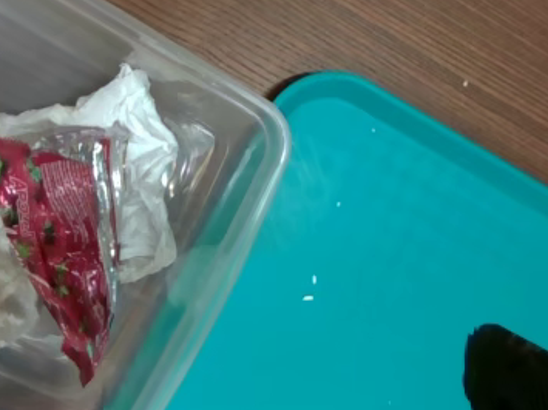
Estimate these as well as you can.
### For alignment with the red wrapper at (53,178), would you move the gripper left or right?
left

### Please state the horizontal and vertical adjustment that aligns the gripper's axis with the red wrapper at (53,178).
left 82 mm; down 37 mm

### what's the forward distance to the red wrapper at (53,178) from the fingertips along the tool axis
139 mm

